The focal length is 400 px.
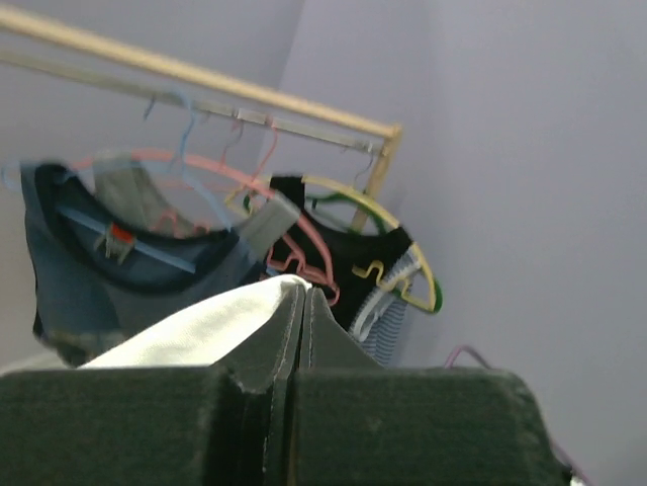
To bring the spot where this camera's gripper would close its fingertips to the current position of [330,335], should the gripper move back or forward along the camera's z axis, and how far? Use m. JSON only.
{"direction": "back", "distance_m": 0.053}

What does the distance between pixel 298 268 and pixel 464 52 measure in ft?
1.67

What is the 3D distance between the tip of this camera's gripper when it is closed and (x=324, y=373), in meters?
0.12

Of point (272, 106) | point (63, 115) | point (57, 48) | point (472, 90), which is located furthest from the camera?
point (472, 90)

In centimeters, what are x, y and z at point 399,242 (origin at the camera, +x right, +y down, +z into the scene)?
(11.9, -0.9, 64.2)

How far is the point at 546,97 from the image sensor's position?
662 millimetres

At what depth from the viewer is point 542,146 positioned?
67.3 centimetres

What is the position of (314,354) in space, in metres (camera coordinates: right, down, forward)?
(-0.002, 0.023, 0.084)

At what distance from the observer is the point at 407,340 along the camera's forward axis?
0.85 m

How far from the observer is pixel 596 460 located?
26.54 inches

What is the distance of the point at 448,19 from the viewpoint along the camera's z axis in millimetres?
738

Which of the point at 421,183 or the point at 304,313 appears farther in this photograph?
the point at 421,183

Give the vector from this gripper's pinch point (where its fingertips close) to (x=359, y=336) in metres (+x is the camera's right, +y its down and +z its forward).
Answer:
(0.066, 0.140, 0.560)

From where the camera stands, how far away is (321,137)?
582 mm

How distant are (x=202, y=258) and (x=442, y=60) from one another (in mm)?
581

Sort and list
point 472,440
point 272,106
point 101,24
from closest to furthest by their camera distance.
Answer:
point 472,440
point 272,106
point 101,24

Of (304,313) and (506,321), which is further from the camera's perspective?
(506,321)

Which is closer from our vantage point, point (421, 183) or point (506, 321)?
point (506, 321)

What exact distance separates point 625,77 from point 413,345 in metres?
0.59

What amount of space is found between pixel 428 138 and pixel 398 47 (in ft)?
0.65

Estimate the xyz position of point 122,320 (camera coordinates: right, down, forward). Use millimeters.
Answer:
(-295, 105, 571)

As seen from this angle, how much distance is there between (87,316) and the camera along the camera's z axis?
0.55 meters

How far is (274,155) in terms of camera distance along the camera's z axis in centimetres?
89.8

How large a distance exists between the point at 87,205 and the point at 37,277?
0.392 feet

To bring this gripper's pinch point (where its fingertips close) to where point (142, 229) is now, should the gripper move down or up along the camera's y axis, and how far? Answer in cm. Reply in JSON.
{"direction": "up", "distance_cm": 4.3}

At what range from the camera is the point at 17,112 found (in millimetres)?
533

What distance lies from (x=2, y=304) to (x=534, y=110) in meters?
0.95
